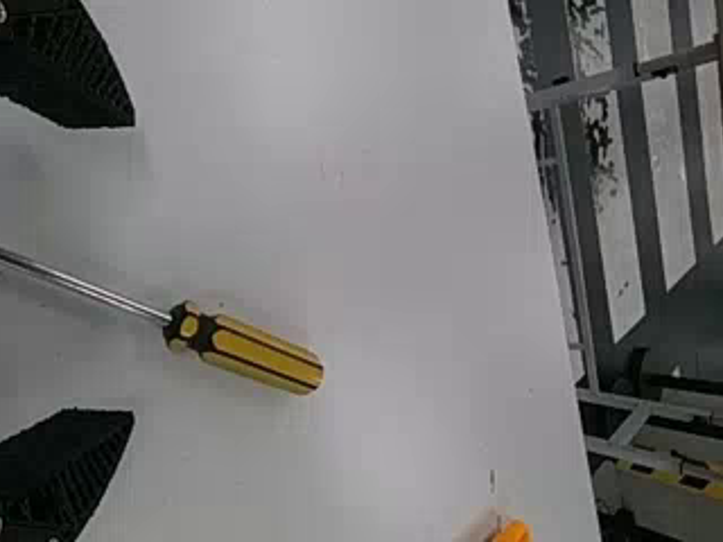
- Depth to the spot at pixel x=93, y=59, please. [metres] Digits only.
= 0.17
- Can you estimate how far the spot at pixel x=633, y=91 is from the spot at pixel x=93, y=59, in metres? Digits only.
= 2.88
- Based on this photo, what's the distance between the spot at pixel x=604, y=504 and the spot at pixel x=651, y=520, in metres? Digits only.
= 0.25
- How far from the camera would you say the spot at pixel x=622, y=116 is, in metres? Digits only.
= 2.45
